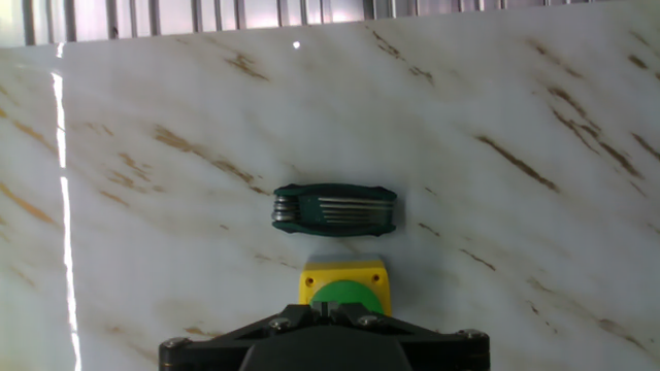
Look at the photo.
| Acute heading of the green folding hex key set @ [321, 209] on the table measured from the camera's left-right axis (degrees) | 0 |
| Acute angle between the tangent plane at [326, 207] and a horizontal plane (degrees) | 8 |
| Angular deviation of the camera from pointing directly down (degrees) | 2 |
